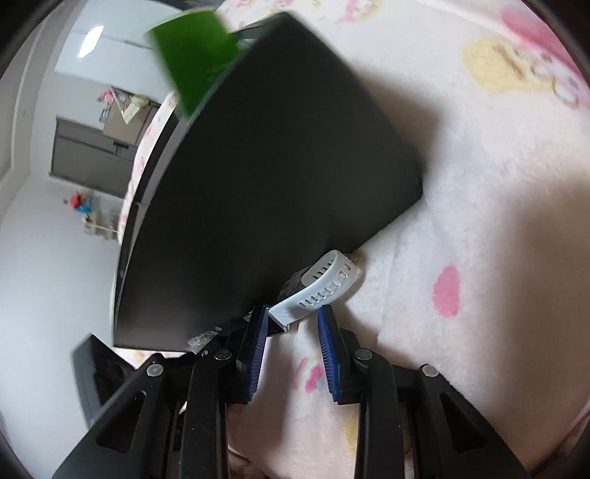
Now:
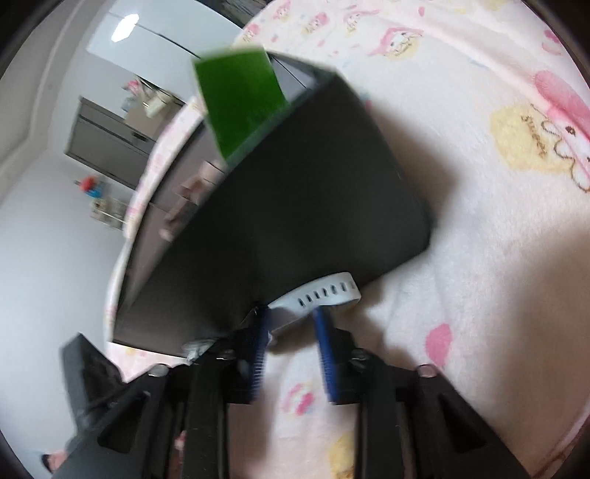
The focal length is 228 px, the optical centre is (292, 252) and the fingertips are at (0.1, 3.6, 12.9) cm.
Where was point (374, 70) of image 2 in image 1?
[342, 35]
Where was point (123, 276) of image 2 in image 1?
[116, 279]
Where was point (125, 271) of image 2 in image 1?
[117, 273]
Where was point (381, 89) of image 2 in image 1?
[352, 50]
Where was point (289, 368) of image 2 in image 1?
[294, 343]
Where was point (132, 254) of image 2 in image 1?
[121, 255]
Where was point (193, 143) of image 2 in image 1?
[170, 136]
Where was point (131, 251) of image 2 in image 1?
[121, 252]
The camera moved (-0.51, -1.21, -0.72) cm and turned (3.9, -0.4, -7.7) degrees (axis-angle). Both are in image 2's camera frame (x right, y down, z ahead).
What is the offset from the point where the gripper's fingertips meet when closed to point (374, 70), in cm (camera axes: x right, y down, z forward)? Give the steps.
In image 1: (342, 35)
Lens distortion: too large to triangulate
Depth ≈ 15.7 cm
Right of the camera ≈ 7.9 cm
Down from the camera ≈ -17.5 cm
Offset = (right, down, depth) − fingertips = (7.9, -17.5, 15.7) − (0.1, 3.6, 12.9) = (7.8, -21.1, 2.8) cm
Would the fingertips close on that exact spot? no
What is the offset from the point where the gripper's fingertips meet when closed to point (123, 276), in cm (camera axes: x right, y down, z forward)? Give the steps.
In image 1: (116, 279)
Lens distortion: too large to triangulate
Depth ≈ 23.9 cm
Right of the camera ≈ -22.2 cm
Down from the camera ≈ 3.3 cm
Offset = (right, down, depth) − fingertips = (-22.2, 3.3, 23.9) − (0.1, 3.6, 12.9) = (-22.3, -0.3, 11.0) cm
Would the fingertips close on that exact spot? no
